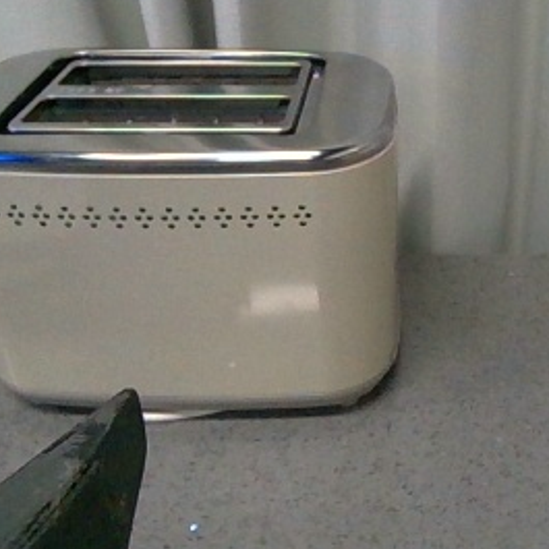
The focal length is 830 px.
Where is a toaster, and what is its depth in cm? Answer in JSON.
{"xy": [175, 218], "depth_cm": 41.6}
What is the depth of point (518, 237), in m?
0.70
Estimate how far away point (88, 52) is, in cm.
51.7
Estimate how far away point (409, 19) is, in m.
0.59
